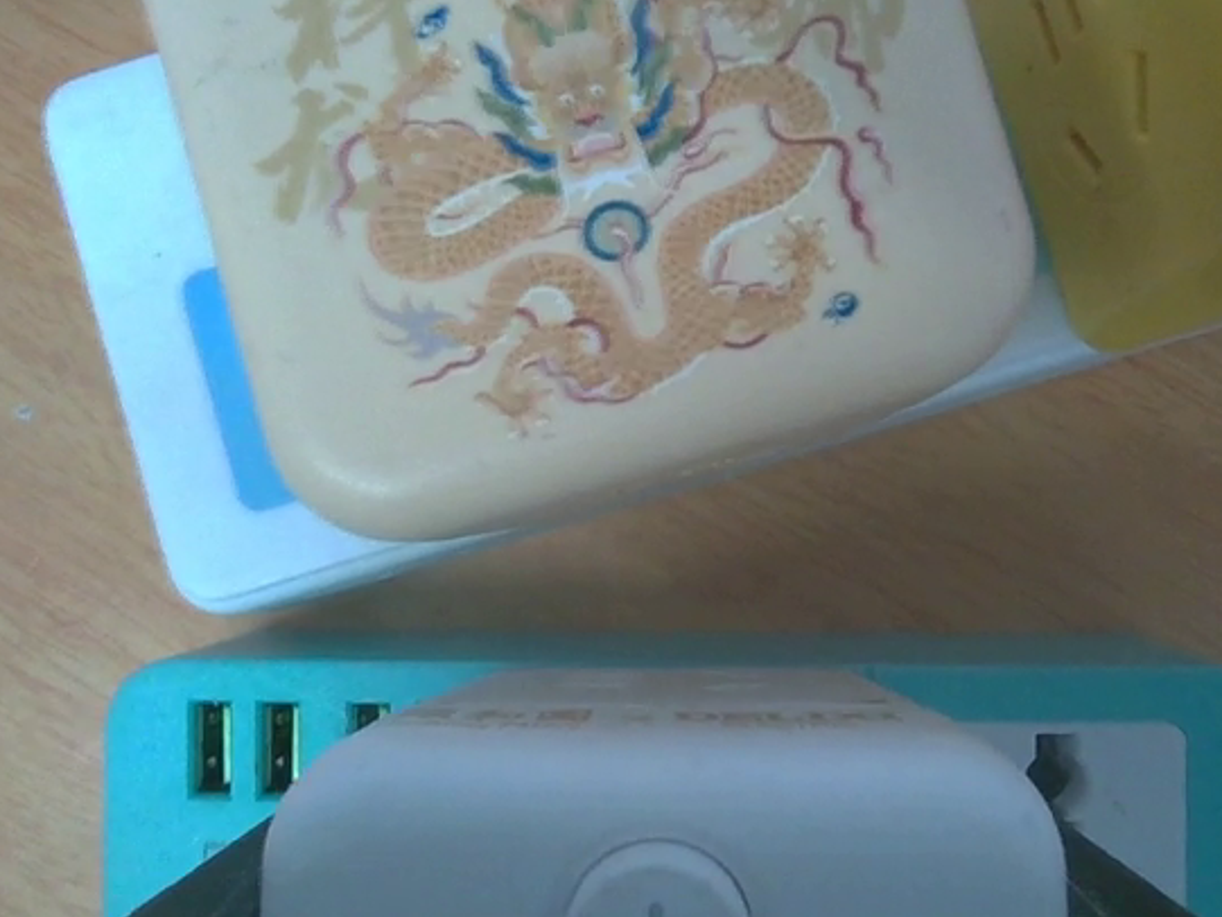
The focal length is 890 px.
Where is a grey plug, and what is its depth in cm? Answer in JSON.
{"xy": [658, 866], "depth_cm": 6.0}
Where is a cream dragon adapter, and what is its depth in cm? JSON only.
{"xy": [606, 220], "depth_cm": 5.9}
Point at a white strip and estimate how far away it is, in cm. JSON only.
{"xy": [145, 459], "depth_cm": 12.0}
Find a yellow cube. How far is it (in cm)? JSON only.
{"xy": [1193, 132], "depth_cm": 7.9}
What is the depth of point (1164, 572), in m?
0.145
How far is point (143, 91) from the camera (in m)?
0.120
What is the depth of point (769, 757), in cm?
6.5
